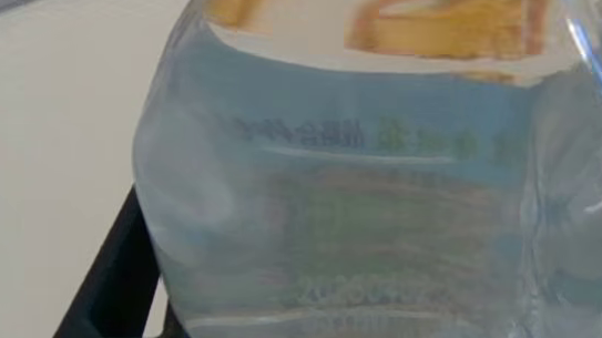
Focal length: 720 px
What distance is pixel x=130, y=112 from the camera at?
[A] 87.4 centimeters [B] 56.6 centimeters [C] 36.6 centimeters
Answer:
C
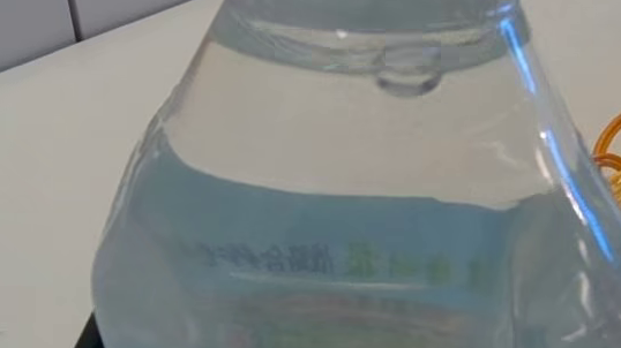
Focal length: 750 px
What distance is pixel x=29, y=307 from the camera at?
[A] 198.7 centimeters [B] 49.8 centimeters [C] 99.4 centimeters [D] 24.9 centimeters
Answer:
D
